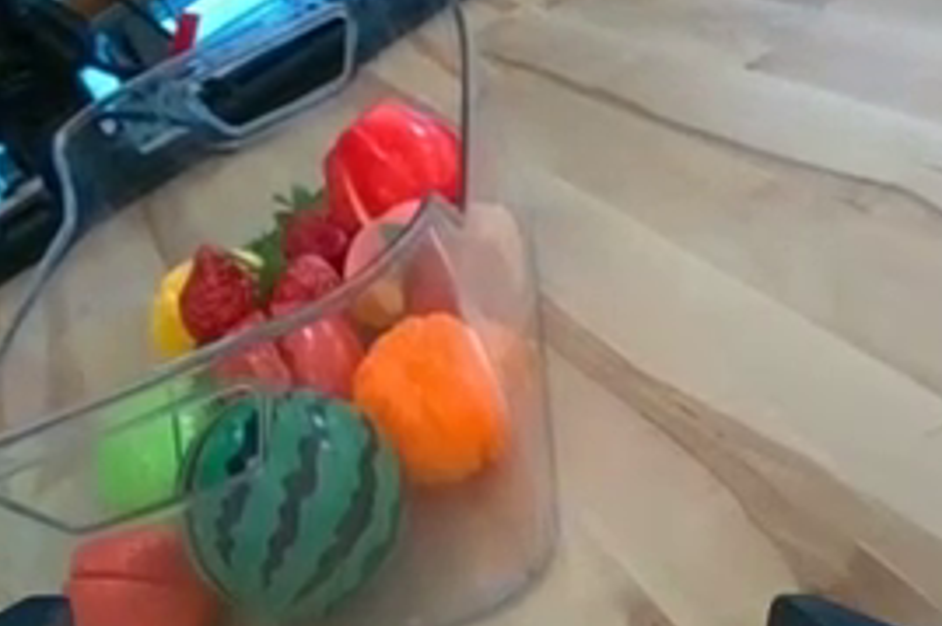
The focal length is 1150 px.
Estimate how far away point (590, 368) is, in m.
0.36
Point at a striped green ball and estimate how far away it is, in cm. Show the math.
Pixel: (292, 459)
Edges: (294, 393), (294, 617)
Apparent size = 617 − 393 = 224 px
Physical size ≈ 5.8 cm
Distance from the camera = focal length × physical size ÷ apparent size = 1150 × 5.8 ÷ 224 = 29.8 cm
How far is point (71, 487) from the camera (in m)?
0.30
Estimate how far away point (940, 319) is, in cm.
30.3
